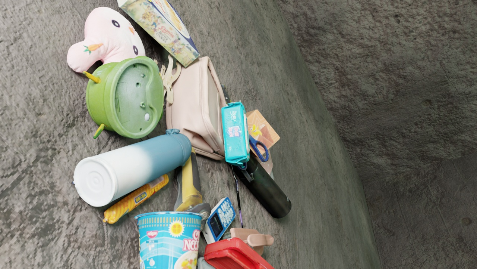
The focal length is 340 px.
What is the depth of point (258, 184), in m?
0.850
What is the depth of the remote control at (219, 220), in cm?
68.9
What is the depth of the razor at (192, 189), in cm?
61.4
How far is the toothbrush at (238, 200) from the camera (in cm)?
79.0
